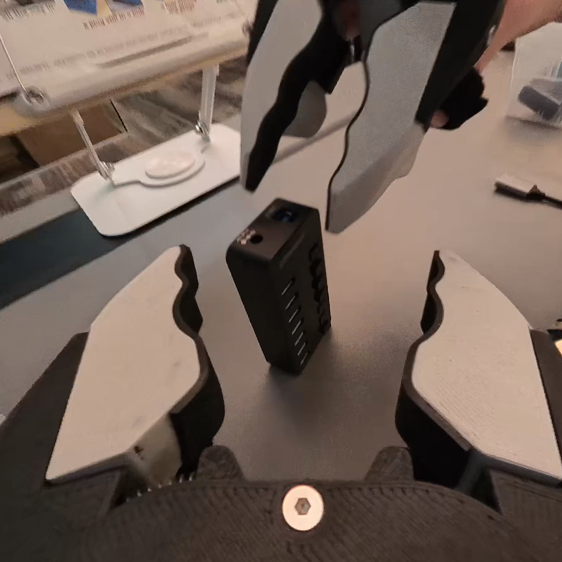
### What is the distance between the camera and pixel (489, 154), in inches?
14.1 in

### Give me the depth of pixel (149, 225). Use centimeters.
38.4 cm

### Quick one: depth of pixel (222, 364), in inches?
9.7 in

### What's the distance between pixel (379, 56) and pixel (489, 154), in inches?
12.2 in

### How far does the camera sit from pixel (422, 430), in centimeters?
6.8 cm

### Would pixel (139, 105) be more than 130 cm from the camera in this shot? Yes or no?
yes

